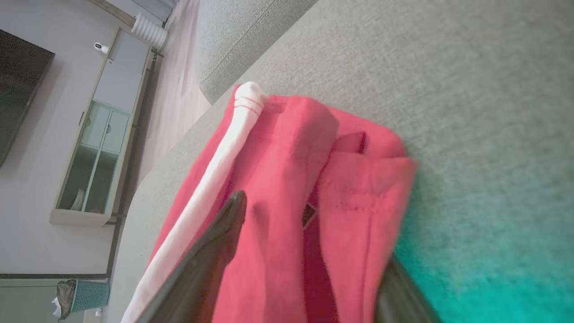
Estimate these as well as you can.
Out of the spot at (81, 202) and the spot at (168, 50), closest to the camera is the spot at (81, 202).
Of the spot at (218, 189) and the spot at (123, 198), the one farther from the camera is the spot at (123, 198).
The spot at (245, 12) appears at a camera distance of thirty-two centimetres.
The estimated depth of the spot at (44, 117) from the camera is one hundred eighty-four centimetres.
